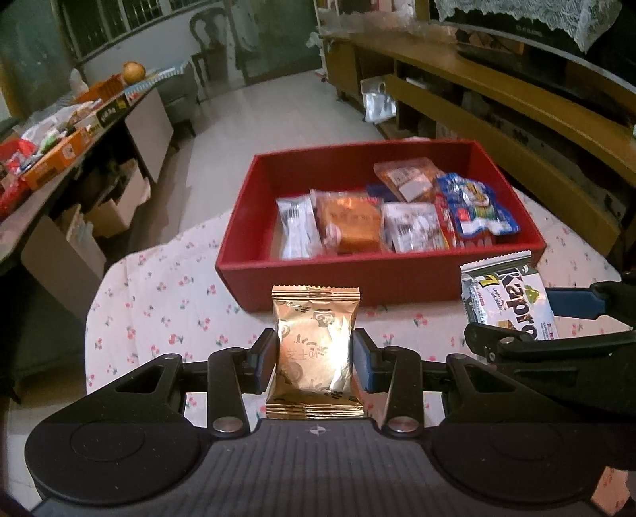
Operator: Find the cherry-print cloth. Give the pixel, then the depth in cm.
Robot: column 159, row 302, 30.6 cm
